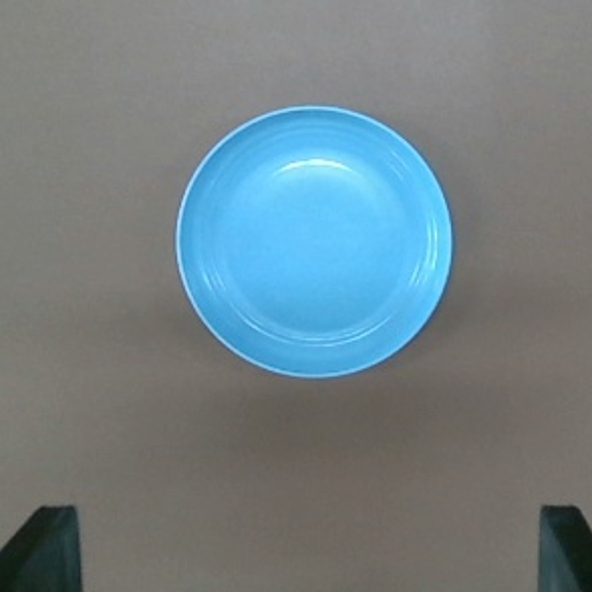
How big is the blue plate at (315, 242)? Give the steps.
Actual size ≈ 19.8 cm
Opposite edges: (176, 242), (452, 242)
Size in pixels = 452 - 176 = 276 px
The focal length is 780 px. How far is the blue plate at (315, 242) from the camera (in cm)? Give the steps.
Depth = focal length · actual size / size in pixels = 780 · 19.8 / 276 = 56.0 cm
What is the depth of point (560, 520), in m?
0.14
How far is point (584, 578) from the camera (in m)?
0.12
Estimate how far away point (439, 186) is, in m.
0.55
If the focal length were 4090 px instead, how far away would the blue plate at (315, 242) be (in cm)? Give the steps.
Depth = focal length · actual size / size in pixels = 4090 · 19.8 / 276 = 293.4 cm
